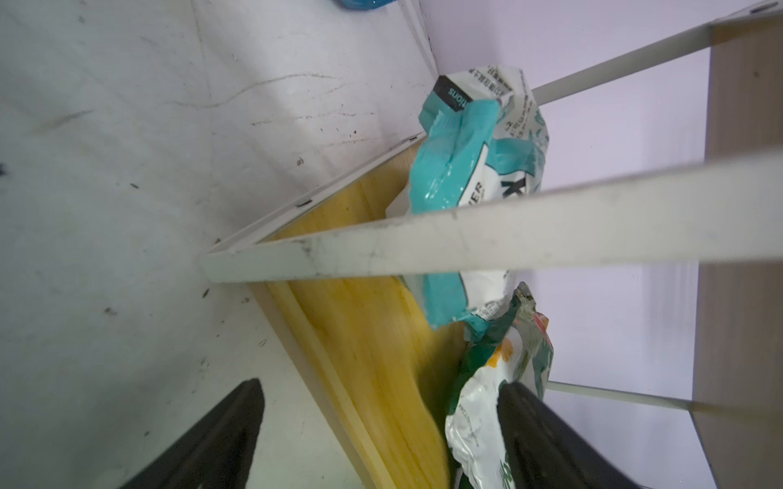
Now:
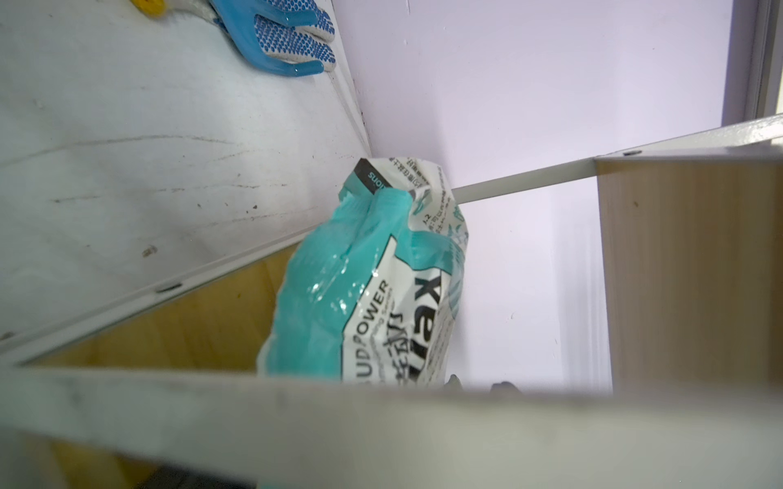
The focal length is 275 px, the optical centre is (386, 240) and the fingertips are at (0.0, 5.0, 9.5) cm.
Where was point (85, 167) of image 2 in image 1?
[261, 100]
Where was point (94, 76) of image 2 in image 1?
[255, 32]
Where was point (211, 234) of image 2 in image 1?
[331, 152]
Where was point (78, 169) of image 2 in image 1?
[259, 102]
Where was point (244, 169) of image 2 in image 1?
[345, 100]
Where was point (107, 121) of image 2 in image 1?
[266, 66]
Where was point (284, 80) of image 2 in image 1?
[364, 14]
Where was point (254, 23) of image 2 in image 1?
out of view
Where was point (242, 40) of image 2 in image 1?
out of view
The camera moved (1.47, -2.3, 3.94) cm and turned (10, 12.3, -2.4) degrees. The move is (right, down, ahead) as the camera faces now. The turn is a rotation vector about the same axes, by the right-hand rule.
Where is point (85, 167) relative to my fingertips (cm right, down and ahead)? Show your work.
Match in image 1: (261, 100)
Lens distortion: small
With the camera's turn undone = (261, 100) rotated by (-10, -12.3, 2.4) degrees = (200, 136)
Disparity in x = 200 - 85 = 115 px
Pixels from centre = 200 - 386 = -186 px
Depth = (focal length × move right - pixels from centre × move ahead) / disparity = (275 × 1.47 - (-186) × 3.94) / 115 = (404.25 - (-732.84)) / 115 = 1137.09 / 115 = 9.9 cm
Right of the camera = (x - centre x) × depth / focal length = (85 - 386) × 9.9 / 275 = -10.8 cm
Down from the camera = (y - centre y) × depth / focal length = (167 - 240) × 9.9 / 275 = -2.6 cm
Offset = (right, down, depth) - fingertips = (-10.8, -2.6, 9.9) - (0.0, 5.0, 9.5) = (-10.8, -7.6, 0.4) cm
Would closing now pinch that exact spot? no
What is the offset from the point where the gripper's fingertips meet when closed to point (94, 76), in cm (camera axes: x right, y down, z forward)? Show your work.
Match in image 1: (255, 32)
Lens distortion: small
With the camera's turn undone = (255, 32) rotated by (-10, -12.3, 2.4) degrees = (203, 73)
Disparity in x = 203 - 94 = 109 px
Pixels from centre = 203 - 386 = -183 px
Depth = (focal length × move right - pixels from centre × move ahead) / disparity = (275 × 1.47 - (-183) × 3.94) / 109 = (404.25 - (-721.02)) / 109 = 1125.27 / 109 = 10.3 cm
Right of the camera ≈ -11.0 cm
Down from the camera ≈ -5.8 cm
Offset = (right, down, depth) - fingertips = (-11.0, -5.8, 10.3) - (0.0, 5.0, 9.5) = (-11.0, -10.8, 0.8) cm
Would closing now pinch that exact spot? no
